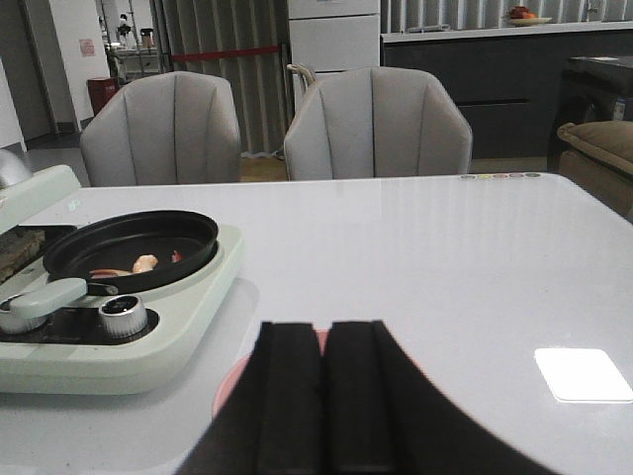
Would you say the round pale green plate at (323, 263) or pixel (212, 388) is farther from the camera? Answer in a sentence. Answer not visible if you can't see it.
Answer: not visible
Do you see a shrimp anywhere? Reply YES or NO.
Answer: YES
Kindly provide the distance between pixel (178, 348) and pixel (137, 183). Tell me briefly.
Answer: Looks like 50.1 in.
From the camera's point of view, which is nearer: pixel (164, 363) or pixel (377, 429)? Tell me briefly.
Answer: pixel (377, 429)
